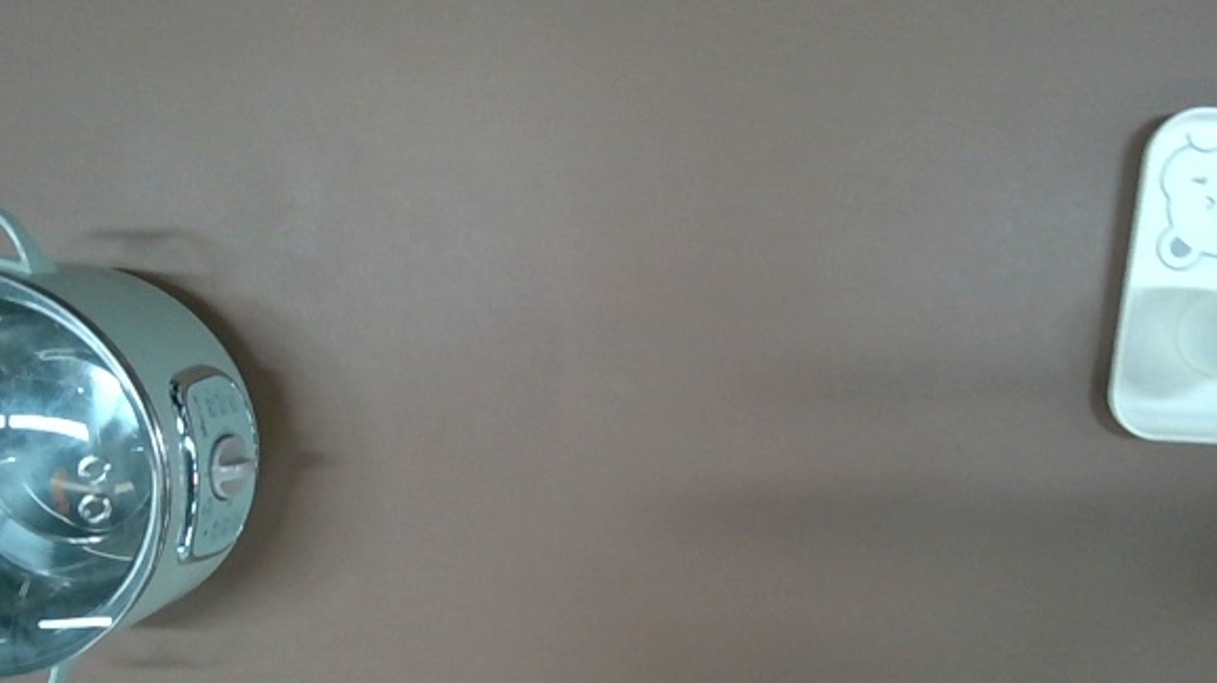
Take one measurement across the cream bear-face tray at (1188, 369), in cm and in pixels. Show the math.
True span: about 22.1 cm
Edge pixels: (1187, 112), (1187, 441)
Apparent span = 441 - 112 = 329 px
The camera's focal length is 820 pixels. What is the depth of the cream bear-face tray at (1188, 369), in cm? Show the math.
Distance = focal length * true span / apparent span = 820 * 22.1 / 329 = 55.1 cm
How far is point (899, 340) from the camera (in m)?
0.570
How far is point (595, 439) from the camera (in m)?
0.586
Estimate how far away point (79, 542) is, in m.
0.528
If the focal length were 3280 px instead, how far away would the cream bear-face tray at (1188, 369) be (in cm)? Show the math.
Distance = focal length * true span / apparent span = 3280 * 22.1 / 329 = 220.3 cm
